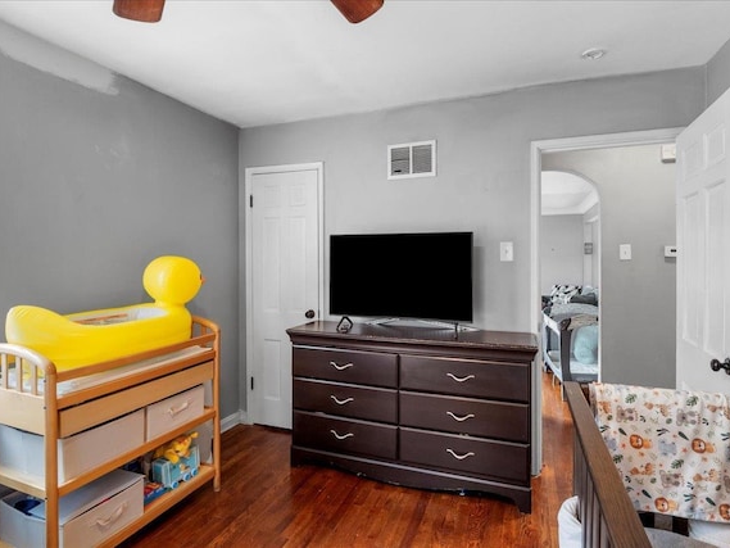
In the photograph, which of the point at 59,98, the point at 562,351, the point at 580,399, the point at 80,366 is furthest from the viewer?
the point at 562,351

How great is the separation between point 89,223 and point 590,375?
4.31 m

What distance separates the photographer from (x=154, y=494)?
2.10 metres

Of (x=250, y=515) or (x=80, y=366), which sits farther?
(x=250, y=515)

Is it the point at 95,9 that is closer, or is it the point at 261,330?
the point at 95,9

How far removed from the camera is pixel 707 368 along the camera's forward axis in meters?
1.80

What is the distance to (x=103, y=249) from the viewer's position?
2.35 metres

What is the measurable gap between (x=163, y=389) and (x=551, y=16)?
251cm

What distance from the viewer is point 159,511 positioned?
2.04m

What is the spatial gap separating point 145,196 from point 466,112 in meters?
2.12

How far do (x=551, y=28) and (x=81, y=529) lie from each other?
9.79 ft

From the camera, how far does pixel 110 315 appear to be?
2.19 metres

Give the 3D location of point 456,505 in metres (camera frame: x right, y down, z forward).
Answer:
(0.50, 1.27, 2.25)

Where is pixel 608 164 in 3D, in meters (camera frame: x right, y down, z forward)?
(2.06, -0.92, 3.42)

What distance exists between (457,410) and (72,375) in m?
1.81

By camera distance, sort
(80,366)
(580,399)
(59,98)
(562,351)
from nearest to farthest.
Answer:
1. (580,399)
2. (80,366)
3. (59,98)
4. (562,351)

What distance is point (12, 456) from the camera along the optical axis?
5.81ft

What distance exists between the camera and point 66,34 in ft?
6.54

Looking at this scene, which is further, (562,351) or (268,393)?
(562,351)

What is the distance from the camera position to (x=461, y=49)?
2099mm

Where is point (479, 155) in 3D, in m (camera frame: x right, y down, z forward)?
(0.75, -0.77, 2.68)

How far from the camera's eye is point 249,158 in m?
3.35

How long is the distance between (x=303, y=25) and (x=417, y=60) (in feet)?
2.16
